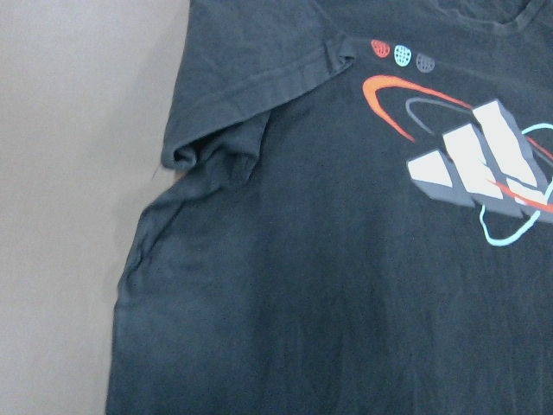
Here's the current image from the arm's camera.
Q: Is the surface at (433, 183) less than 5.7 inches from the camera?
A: no
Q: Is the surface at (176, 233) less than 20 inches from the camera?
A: yes
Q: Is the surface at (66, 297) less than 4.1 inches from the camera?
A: no
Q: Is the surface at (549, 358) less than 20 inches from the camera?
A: yes
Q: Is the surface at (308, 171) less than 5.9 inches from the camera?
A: no
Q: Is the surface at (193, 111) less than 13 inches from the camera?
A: yes
